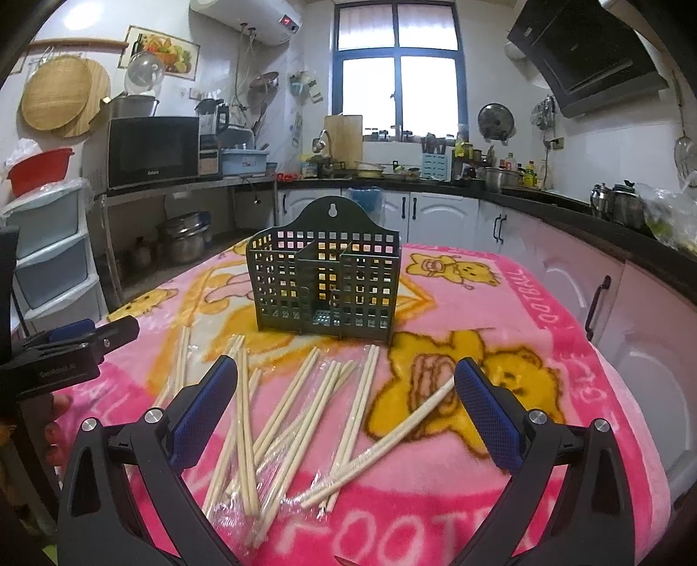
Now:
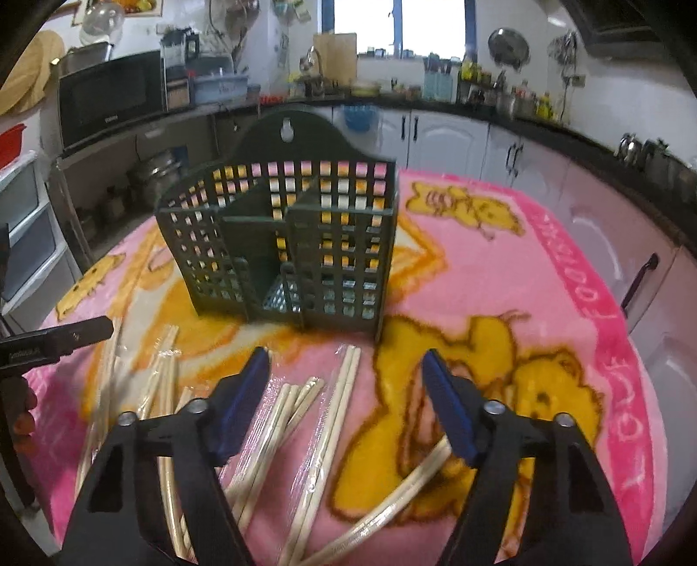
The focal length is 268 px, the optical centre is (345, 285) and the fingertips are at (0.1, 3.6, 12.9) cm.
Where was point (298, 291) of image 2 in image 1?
[340, 310]
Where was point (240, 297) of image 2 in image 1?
[298, 315]
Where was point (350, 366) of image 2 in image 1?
[373, 356]
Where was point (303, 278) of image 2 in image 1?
[344, 301]
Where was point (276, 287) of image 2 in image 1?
[324, 308]
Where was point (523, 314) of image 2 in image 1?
[489, 327]
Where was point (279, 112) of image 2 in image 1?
[327, 197]
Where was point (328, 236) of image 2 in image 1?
[362, 273]
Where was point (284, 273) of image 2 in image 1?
[332, 297]
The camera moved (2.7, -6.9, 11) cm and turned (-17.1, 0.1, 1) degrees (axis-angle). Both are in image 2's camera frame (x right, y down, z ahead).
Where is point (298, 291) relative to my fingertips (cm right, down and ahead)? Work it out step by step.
Same point in image 1: (340, 310)
Lens distortion: small
Without the rotation = (340, 310) rotated by (17.1, -0.1, -1) degrees = (339, 229)
Shift in y = 229 - 291 = -62 px
Pixels from centre = 229 - 285 = -56 px
Depth = (focal length × move down - pixels from centre × move ahead) / shift = (268 × (-6.9) - (-56) × 11) / (-62) = (-1849.2 - (-616)) / (-62) = -1233.2 / (-62) = 19.9 cm
Right of the camera = (x - centre x) × depth / focal length = (298 - 345) × 19.9 / 268 = -3.5 cm
Down from the camera = (y - centre y) × depth / focal length = (291 - 285) × 19.9 / 268 = 0.4 cm
Offset = (right, down, depth) - fingertips = (-3.5, 0.4, 19.9) - (0.1, 3.6, 12.9) = (-3.6, -3.2, 7.0) cm
Between the fingers? no
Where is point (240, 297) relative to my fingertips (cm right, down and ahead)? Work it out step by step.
Same point in image 1: (298, 315)
Lens distortion: small
Without the rotation = (298, 315) rotated by (17.1, -0.1, -1) degrees = (297, 235)
Shift in y = 235 - 297 = -62 px
Pixels from centre = 235 - 285 = -50 px
Depth = (focal length × move down - pixels from centre × move ahead) / shift = (268 × (-6.9) - (-50) × 11) / (-62) = (-1849.2 - (-550)) / (-62) = -1299.2 / (-62) = 21.0 cm
Right of the camera ≈ -8.7 cm
Down from the camera ≈ 0.9 cm
Offset = (right, down, depth) - fingertips = (-8.7, 0.9, 21.0) - (0.1, 3.6, 12.9) = (-8.8, -2.7, 8.1) cm
Between the fingers? no
